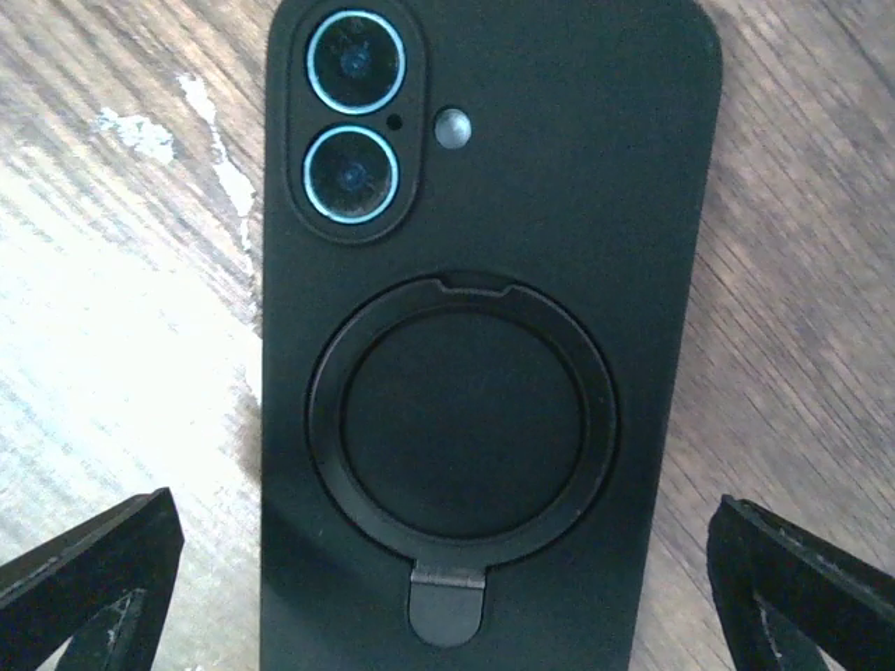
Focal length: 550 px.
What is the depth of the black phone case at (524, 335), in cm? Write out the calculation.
Actual size ≈ 7.3 cm
Edge pixels: (263, 334), (678, 336)
Size in pixels = √((678 - 263)² + (336 - 334)²) = 415 px
Depth = focal length · actual size / size in pixels = 550 · 7.3 / 415 = 9.7 cm
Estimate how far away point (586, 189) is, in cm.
9.1
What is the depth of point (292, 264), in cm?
9.5
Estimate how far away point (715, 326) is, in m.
0.11
